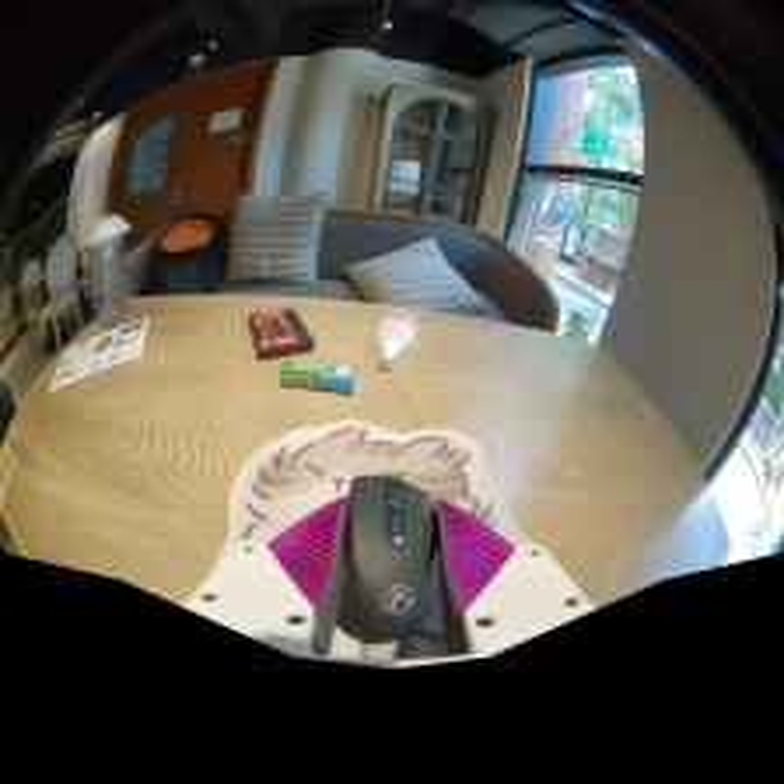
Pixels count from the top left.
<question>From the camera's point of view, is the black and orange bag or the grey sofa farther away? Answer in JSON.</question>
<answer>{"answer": "grey sofa"}</answer>
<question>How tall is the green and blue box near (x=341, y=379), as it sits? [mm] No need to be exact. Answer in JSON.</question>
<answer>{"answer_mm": 23}</answer>
